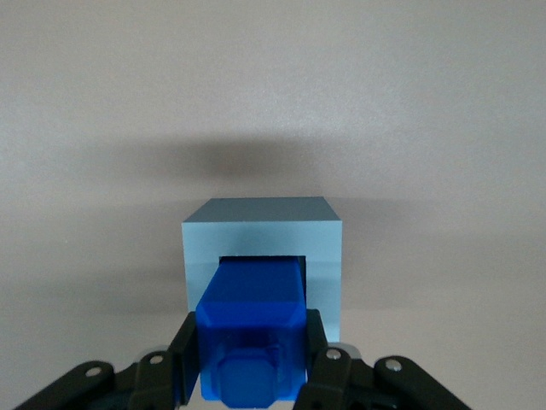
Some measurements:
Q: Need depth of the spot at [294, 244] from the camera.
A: I'd say 0.187 metres.
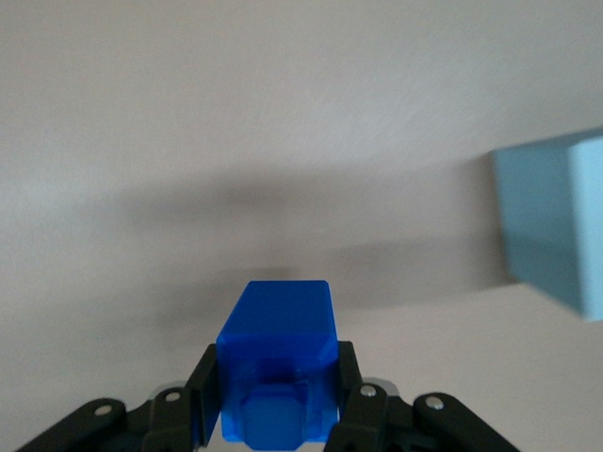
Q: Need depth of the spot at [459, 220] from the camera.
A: I'd say 0.254 metres.
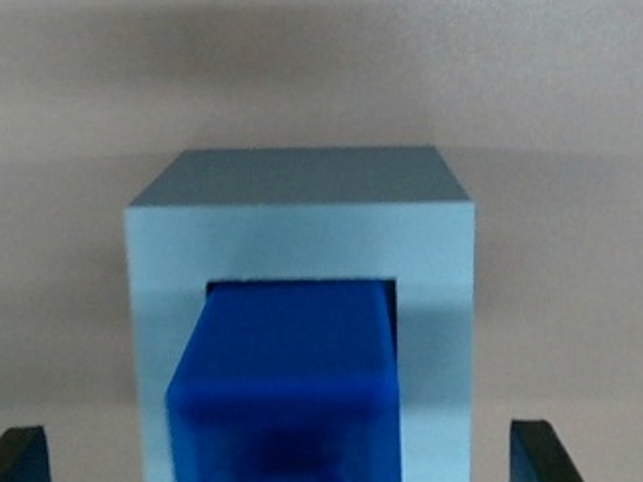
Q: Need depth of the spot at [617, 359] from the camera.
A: I'd say 0.297 metres.
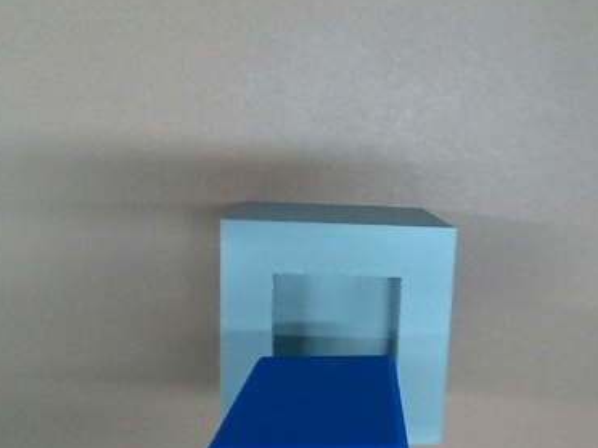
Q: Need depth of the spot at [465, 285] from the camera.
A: I'd say 0.317 metres.
